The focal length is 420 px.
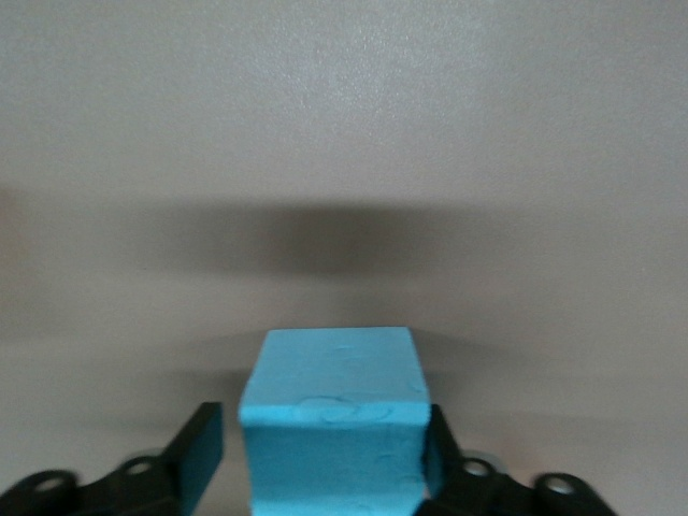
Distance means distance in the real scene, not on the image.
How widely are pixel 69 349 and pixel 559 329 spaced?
220 mm

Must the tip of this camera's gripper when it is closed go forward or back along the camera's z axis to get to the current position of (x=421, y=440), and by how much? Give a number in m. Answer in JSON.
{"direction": "back", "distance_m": 0.033}

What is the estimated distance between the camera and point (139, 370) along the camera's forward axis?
18.9cm

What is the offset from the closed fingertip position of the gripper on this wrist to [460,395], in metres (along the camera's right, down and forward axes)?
(0.063, -0.001, 0.029)

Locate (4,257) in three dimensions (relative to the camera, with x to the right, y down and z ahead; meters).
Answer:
(-0.145, -0.002, 0.174)

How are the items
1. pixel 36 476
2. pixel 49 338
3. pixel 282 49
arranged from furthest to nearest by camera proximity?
pixel 49 338, pixel 282 49, pixel 36 476

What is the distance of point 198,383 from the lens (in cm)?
19.1

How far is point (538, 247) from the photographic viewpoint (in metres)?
0.173

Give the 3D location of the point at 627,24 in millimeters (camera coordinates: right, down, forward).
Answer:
(101, -86, 149)

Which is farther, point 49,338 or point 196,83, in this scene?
point 49,338

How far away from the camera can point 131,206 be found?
0.168 meters

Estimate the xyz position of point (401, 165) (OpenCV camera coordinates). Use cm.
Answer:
(2.1, -3.8, 16.3)

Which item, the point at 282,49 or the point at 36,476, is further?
the point at 282,49

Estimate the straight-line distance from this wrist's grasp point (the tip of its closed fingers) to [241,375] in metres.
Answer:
0.047

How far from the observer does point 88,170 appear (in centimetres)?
16.4

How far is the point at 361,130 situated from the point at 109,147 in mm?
99

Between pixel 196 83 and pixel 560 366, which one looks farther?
pixel 560 366

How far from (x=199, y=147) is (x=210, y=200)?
2.1 cm

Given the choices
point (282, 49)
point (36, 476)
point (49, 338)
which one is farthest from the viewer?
point (49, 338)

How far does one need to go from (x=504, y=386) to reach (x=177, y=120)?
7.09 inches

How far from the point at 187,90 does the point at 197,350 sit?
0.358 feet

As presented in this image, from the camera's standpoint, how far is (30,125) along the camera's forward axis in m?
0.159

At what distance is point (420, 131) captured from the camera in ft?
0.524

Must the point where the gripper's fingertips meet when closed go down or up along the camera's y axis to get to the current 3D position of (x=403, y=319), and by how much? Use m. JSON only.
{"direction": "up", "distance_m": 0.037}

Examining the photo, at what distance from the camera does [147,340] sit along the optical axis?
0.185 metres

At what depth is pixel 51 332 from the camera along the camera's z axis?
184 mm

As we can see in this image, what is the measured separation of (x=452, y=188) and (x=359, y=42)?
0.212 ft
